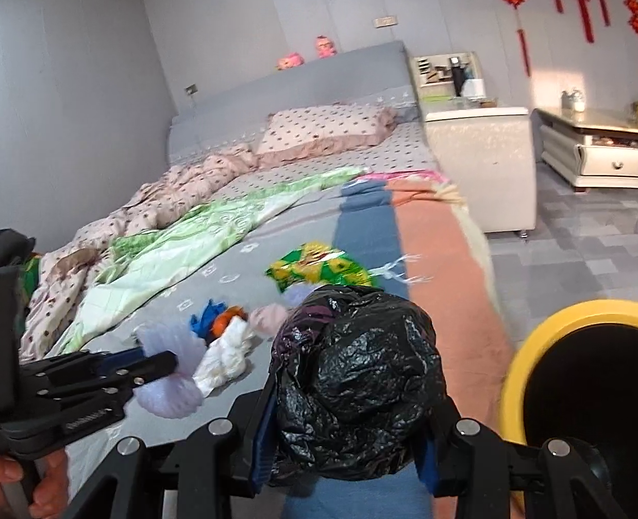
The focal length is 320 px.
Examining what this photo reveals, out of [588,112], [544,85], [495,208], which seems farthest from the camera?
[544,85]

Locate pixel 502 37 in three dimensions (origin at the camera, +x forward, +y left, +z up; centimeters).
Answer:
(157.5, -125.8, 164.6)

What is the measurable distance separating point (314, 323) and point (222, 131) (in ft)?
7.970

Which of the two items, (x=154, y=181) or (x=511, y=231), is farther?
(x=154, y=181)

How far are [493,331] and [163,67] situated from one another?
10.561 ft

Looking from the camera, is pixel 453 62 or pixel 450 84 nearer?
pixel 453 62

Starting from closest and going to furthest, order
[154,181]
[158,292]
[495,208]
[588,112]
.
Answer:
1. [158,292]
2. [495,208]
3. [588,112]
4. [154,181]

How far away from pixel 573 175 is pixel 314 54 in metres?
1.993

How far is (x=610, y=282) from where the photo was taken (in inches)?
33.18

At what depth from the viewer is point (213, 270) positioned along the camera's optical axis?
718mm

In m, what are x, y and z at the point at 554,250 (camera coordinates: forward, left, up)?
(1.114, -1.030, 0.063)

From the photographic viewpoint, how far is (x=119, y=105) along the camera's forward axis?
6.155ft

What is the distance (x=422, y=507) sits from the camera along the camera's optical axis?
0.572 ft

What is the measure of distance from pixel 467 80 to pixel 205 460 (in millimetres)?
2067

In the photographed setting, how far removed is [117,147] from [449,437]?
100.07 inches

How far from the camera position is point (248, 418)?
8.0 cm

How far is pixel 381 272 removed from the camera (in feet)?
1.528

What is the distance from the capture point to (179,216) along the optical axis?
145.5cm

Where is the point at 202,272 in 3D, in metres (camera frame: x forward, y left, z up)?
(0.728, 0.282, -0.028)

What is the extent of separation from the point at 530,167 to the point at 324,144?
104.0 cm

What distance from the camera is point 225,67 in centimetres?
223.2

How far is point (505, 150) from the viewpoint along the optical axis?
3.528 ft

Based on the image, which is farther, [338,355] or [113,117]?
[113,117]
